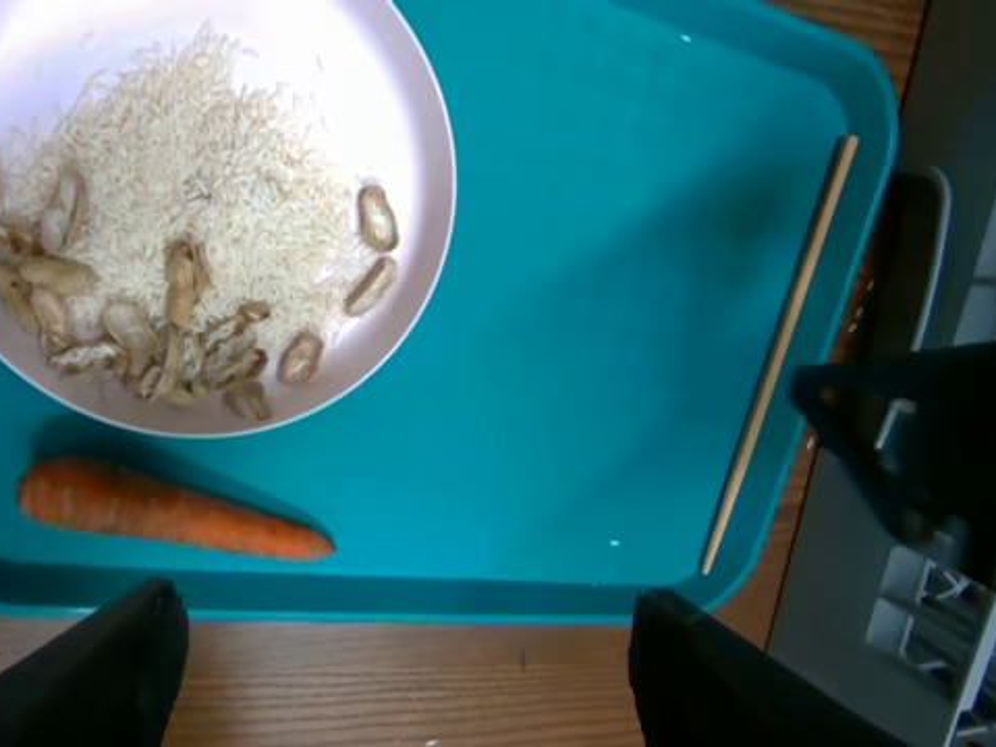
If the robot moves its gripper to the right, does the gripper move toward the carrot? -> Nope.
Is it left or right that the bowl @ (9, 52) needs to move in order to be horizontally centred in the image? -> Right.
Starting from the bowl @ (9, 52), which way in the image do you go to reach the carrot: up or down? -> Down.
